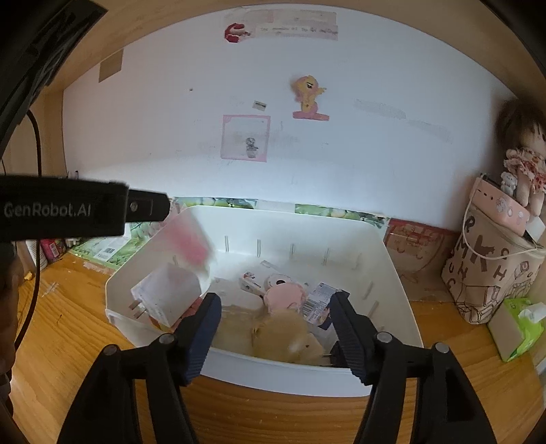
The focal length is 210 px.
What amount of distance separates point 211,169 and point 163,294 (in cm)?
21.5

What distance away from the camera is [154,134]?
287 millimetres

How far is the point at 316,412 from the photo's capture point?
6.05 inches

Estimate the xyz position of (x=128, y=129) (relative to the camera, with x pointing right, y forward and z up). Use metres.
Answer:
(-0.279, 0.283, 0.211)

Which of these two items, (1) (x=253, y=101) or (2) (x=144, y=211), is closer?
(2) (x=144, y=211)

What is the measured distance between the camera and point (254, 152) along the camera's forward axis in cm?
29.0

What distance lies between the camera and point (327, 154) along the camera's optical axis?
0.905 feet

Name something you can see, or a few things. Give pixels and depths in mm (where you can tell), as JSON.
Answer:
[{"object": "pink stick", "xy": [189, 244], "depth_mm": 344}, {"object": "doll", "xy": [522, 161]}, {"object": "letter-print bag", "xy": [488, 270]}, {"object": "green tissue pack", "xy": [515, 328]}, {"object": "round golden disc", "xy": [290, 336], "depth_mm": 168}]

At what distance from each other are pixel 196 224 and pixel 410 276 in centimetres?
39.9

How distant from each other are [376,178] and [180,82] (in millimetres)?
344

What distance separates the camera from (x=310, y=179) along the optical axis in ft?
0.978

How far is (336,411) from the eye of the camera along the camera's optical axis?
0.502ft

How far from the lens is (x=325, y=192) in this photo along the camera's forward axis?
0.304m

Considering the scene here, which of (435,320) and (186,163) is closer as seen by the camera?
(435,320)

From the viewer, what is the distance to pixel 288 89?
23.5cm

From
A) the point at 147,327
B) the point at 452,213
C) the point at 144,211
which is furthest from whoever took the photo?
the point at 452,213

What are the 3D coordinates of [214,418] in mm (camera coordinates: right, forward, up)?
(-59, 143, -170)

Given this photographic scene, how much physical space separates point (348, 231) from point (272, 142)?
0.583ft
